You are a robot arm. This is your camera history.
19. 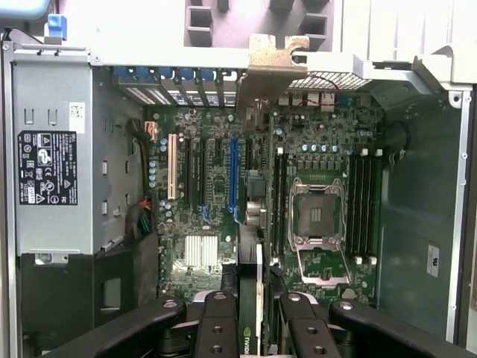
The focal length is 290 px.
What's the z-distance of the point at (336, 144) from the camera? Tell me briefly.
About 403 millimeters from the camera.
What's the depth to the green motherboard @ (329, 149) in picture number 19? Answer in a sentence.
The camera is 403 millimeters from the green motherboard @ (329, 149) in picture number 19.
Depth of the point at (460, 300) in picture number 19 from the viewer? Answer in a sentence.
The point at (460, 300) in picture number 19 sits about 264 millimeters away.
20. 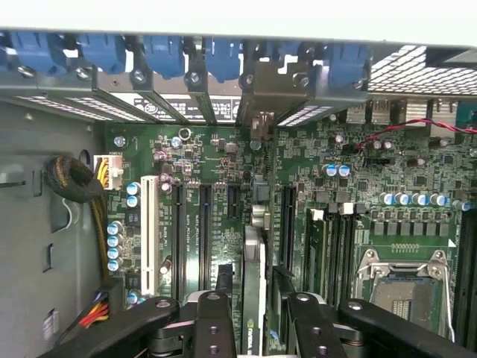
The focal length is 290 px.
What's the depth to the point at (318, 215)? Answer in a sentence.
I'd say 206 millimeters.
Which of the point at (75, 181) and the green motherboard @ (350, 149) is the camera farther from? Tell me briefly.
the green motherboard @ (350, 149)
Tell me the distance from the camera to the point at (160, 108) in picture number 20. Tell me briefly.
About 155 millimeters from the camera.
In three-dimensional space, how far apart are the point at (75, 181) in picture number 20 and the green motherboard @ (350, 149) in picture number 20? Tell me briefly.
About 180 millimeters, straight-line.
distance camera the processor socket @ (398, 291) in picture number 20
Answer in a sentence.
The camera is 230 millimeters from the processor socket @ (398, 291) in picture number 20.
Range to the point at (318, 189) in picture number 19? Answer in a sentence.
Its depth is about 405 millimeters.
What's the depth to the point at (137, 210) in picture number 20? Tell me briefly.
216 millimeters from the camera.
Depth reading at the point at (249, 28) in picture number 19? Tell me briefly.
Depth: 407 millimeters.
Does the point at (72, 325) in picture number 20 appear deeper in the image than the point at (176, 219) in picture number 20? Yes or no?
No
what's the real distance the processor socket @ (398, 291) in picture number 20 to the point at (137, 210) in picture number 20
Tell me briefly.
approx 212 millimeters
